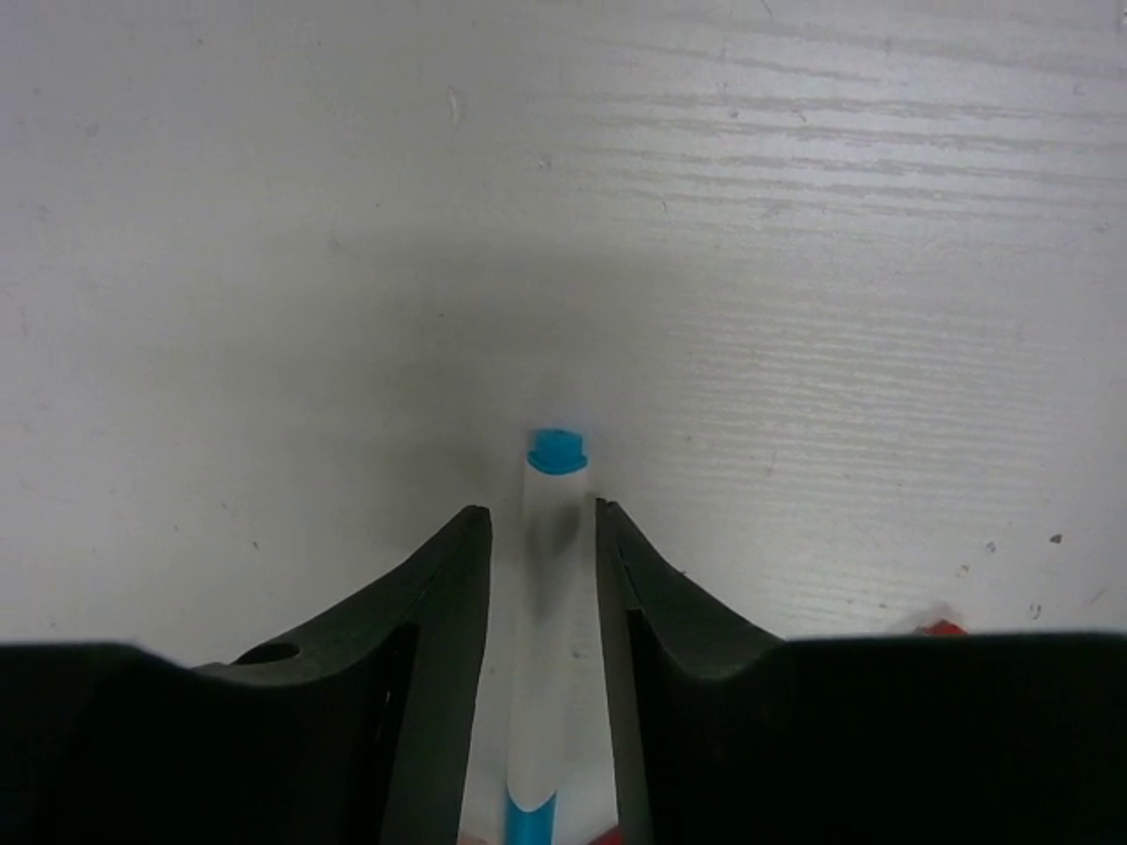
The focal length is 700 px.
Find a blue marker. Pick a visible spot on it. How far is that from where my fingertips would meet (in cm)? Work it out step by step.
Where the fingertips would meet: pixel (542, 517), depth ≈ 14.9 cm
Blue marker: pixel (553, 467), depth ≈ 15.0 cm
Ahead = object depth − fingertip depth = 15.0 − 14.9 = 0.1 cm
Right of the fingertips ≈ 0.2 cm
Down from the fingertips ≈ -1.1 cm
Distance = √(ahead² + right² + down²) = √(0.1² + 0.2² + (-1.1)²) = 1.1 cm
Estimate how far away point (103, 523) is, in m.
0.168
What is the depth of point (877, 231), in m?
0.134
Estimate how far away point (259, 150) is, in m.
0.141
